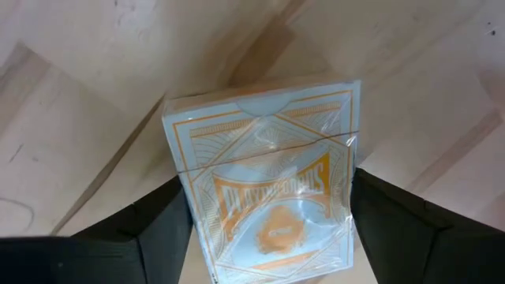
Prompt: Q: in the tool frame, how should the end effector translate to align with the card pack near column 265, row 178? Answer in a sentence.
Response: Lining the jaws up with the card pack near column 265, row 178 requires a translation of 6 millimeters to the left and 17 millimeters up.

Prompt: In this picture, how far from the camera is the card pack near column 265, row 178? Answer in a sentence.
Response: The distance from the camera to the card pack near column 265, row 178 is 78 millimeters.

